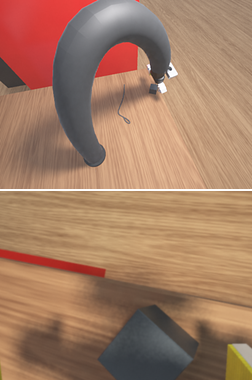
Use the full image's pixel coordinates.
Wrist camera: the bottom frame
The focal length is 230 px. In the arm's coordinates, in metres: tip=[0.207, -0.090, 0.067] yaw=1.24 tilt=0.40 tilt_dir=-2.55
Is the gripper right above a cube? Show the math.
Cube: pixel (149, 355)
Where the gripper would land: (140, 349)
Gap right in the image: about 0.004 m
Gap up in the image: about -0.003 m
Image right, in the arm's axes = (cos(yaw), sin(yaw)) = (cos(1.24), sin(1.24)) = (0.325, 0.946)
Image up, in the arm's axes = (-sin(yaw), cos(yaw)) = (-0.946, 0.325)
Move = gap right * image right + gap up * image up = 0.004 * (0.325, 0.946) + (-0.003) * (-0.946, 0.325) = (0.004, 0.003) m
New position = tip + move = (0.207, -0.090) + (0.004, 0.003) = (0.211, -0.087) m
Distance to move = sqrt(0.004^2 + 0.003^2) = 0.005 m
Lined up (within 0.02 m)? 0.005 < 0.02, so yes
